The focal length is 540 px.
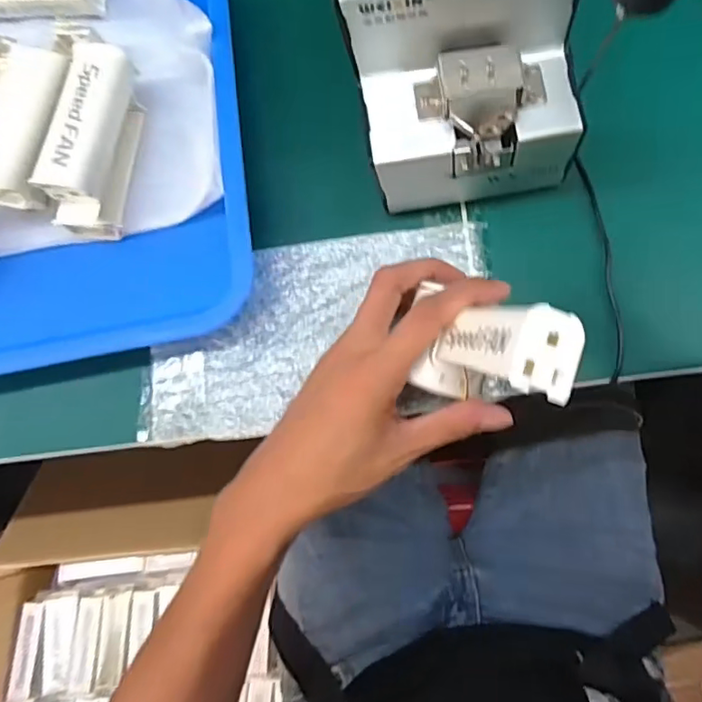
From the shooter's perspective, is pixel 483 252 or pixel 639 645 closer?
pixel 483 252

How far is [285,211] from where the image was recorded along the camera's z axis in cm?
39.0

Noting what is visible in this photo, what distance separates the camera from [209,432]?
14.79 inches

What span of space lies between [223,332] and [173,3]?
24.2 cm

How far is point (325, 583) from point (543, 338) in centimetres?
37.5

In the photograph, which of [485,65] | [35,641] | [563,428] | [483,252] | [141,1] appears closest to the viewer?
[485,65]

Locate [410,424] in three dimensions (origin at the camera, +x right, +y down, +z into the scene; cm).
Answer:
(3.6, 3.7, 29.7)

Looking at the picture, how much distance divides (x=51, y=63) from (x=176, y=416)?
23.9cm

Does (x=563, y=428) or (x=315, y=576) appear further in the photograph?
(x=563, y=428)

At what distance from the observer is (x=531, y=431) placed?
0.589 metres

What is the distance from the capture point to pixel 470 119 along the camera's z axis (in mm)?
286

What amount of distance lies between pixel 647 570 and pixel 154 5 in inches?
24.66

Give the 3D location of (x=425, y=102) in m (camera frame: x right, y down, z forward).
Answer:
(0.045, -0.143, 0.293)

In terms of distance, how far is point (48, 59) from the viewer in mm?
369

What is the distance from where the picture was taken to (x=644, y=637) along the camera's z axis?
45.3 centimetres

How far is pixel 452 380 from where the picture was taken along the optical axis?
292 mm

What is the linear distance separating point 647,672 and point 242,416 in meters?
0.384

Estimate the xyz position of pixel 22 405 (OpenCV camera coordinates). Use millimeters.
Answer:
(-535, 76, 1061)

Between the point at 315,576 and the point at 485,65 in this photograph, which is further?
the point at 315,576

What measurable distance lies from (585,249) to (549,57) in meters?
0.124

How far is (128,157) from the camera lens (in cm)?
40.9

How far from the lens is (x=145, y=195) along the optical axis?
40.6 cm

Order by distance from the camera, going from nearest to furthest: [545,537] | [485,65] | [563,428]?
[485,65], [545,537], [563,428]
